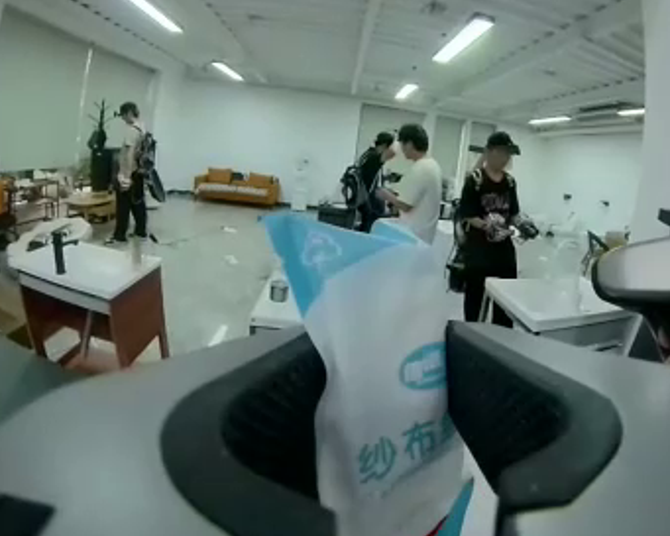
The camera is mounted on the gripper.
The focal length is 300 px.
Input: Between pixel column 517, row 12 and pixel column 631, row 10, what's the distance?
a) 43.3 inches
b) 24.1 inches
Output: a
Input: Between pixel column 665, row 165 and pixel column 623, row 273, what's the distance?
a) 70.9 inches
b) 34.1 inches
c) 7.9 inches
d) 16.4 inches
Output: a
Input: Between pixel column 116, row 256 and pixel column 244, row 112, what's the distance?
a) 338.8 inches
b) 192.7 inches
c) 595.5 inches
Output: b
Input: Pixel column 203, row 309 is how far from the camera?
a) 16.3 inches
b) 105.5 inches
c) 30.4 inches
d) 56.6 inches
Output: b
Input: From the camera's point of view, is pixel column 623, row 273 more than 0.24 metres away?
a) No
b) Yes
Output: a
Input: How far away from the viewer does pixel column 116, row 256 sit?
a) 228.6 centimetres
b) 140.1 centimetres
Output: b
